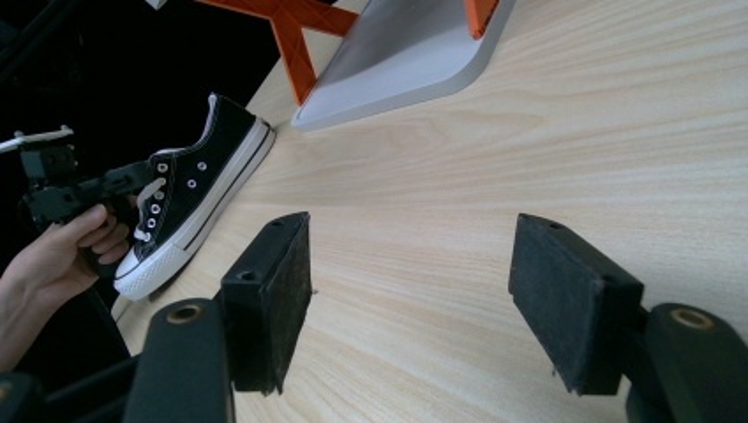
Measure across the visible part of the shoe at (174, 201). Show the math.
Actual size ≈ 24.5 cm
Edges: (114, 285), (242, 108)
Size in pixels = sqrt((242 - 114)^2 + (285 - 108)^2) = 218 px
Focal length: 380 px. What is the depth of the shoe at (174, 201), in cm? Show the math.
Distance = focal length * actual size / size in pixels = 380 * 24.5 / 218 = 42.7 cm
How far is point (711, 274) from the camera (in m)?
0.108
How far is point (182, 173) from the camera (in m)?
0.411
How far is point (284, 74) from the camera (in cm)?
61.3
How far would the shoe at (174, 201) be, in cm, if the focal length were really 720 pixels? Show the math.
Distance = focal length * actual size / size in pixels = 720 * 24.5 / 218 = 80.9 cm
